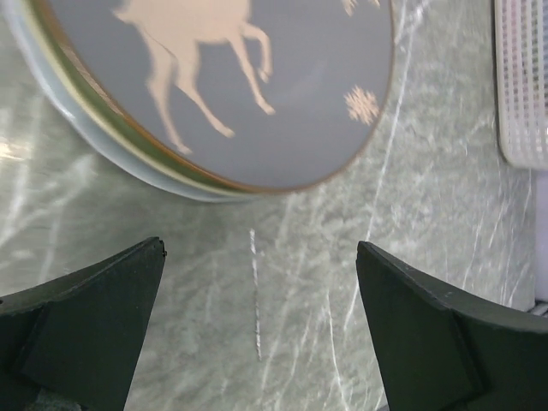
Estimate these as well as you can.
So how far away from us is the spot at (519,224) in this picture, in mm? approximately 554 millimetres
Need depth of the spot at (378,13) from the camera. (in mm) approximately 226 millimetres
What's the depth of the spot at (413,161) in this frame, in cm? approximately 37.6 centimetres
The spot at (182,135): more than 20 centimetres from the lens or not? no
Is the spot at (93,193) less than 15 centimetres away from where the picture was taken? no
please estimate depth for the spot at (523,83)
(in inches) approximately 17.5 inches
